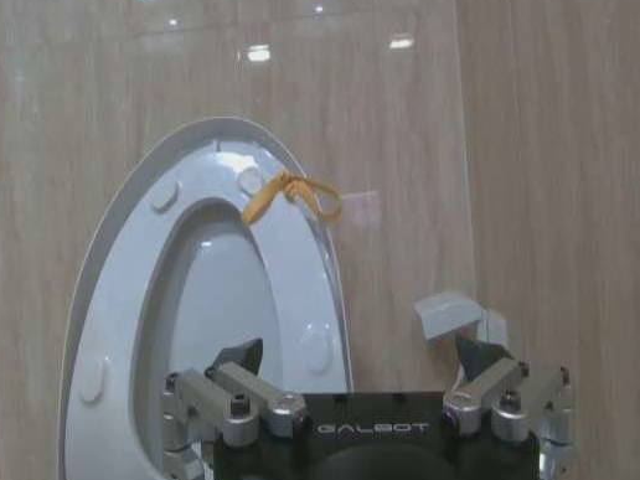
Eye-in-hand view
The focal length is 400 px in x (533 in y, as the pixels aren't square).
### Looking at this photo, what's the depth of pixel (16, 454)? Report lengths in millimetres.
About 920mm.

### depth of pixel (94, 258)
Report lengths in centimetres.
About 61.3cm.

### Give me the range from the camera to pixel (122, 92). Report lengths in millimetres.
About 914mm.

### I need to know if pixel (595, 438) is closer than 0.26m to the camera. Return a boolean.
False

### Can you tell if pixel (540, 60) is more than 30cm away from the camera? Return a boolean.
True

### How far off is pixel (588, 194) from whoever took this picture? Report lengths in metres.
About 0.468m.

